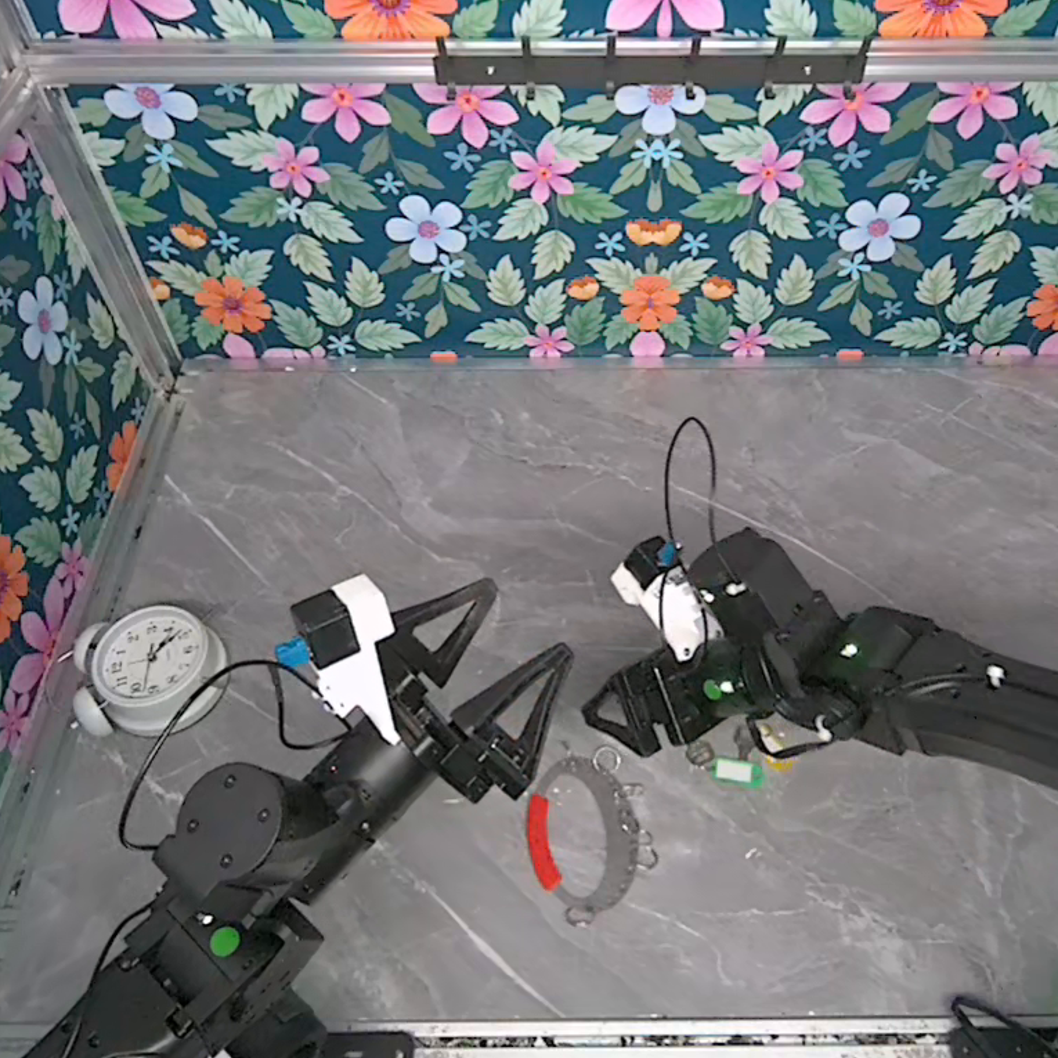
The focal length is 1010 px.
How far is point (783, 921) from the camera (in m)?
0.84
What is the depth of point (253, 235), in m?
1.12
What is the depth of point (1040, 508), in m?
1.10
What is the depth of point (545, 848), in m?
0.87
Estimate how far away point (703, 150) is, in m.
1.05
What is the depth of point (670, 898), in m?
0.85
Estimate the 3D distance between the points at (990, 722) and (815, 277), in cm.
71.5
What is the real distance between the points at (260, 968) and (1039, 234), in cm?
103.7
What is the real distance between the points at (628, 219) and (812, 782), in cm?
61.3
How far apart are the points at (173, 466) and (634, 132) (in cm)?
62.9
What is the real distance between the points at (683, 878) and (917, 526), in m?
0.45
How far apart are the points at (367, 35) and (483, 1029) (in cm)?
86.2
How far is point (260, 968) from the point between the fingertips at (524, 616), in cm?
24.1
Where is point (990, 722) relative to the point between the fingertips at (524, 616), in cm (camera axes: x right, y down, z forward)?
26.1, 4.6, -8.0
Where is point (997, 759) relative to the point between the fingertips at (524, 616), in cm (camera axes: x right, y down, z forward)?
27.0, 7.0, -6.7
